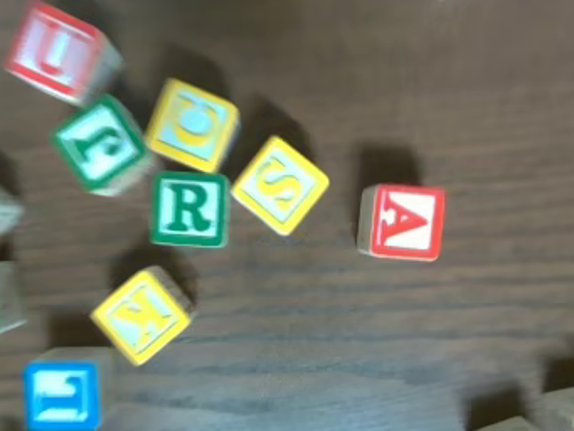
For a two-finger grasp, how wide is the green-faced block @ (191,206)? Answer in a sentence. The breadth of the green-faced block @ (191,206) is about 0.031 meters.
What's the distance to the red-rimmed cube @ (63,58) from the camera position? Answer in a sentence. The depth of the red-rimmed cube @ (63,58) is 0.218 meters.
